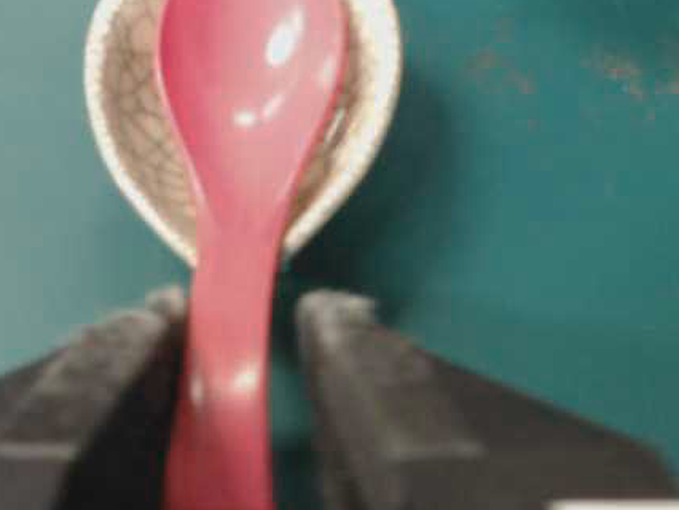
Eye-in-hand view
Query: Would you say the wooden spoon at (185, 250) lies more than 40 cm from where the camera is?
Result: I don't see a wooden spoon.
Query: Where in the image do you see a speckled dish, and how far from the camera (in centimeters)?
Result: (370, 80), 20.8 cm
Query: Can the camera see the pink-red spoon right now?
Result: yes
